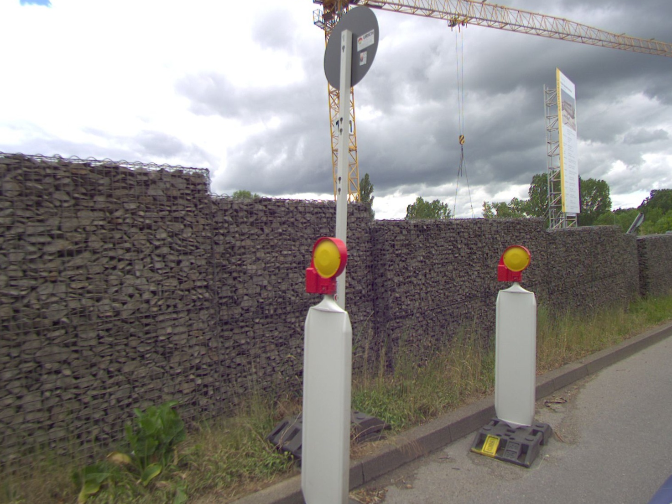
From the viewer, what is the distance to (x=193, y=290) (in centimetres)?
335

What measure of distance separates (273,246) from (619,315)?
23.0ft

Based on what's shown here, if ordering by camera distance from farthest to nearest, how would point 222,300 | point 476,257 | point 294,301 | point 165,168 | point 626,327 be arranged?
point 626,327
point 476,257
point 294,301
point 222,300
point 165,168

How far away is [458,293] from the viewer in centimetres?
571

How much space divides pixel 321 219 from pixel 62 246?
2.32 metres

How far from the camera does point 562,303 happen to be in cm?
776

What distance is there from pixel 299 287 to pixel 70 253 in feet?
6.51

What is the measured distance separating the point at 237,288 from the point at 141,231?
0.98 meters

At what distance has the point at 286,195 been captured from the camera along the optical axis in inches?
163

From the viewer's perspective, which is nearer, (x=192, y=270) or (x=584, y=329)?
(x=192, y=270)

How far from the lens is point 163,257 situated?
3.22 metres

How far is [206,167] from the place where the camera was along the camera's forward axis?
3432 mm

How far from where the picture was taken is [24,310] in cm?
262

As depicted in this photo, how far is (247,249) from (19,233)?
1675mm

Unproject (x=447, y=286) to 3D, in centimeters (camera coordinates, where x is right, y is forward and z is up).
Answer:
(136, 557, -40)

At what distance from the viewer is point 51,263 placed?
272 cm

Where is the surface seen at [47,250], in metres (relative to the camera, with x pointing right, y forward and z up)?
(-1.76, 2.71, 0.01)

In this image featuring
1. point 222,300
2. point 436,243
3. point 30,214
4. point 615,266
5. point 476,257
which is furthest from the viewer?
point 615,266

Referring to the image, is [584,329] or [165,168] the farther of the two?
[584,329]

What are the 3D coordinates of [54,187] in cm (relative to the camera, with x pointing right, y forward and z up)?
(-175, 275, 39)

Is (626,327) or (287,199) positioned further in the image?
(626,327)

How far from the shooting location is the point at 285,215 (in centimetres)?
415

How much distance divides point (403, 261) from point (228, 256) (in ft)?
6.64
